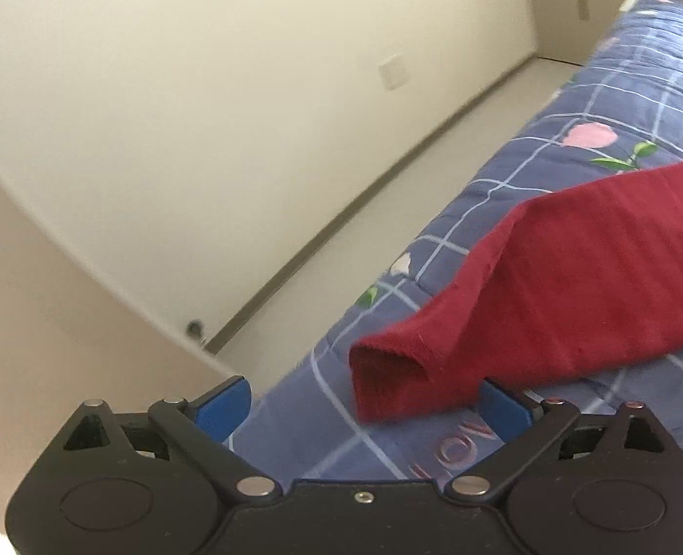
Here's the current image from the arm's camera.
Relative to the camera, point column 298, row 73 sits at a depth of 33 inches.
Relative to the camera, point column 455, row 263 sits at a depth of 9 inches.
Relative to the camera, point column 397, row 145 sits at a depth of 45 inches.
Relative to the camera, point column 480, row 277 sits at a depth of 7 inches.
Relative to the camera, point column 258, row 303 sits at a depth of 42 inches.
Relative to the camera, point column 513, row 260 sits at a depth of 7 inches.
